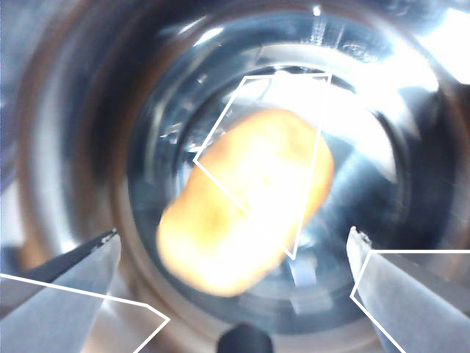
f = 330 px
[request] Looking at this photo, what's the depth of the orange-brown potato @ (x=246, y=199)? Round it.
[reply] Roughly 5 in.
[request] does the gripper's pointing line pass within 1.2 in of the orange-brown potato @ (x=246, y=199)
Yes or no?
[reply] Yes.
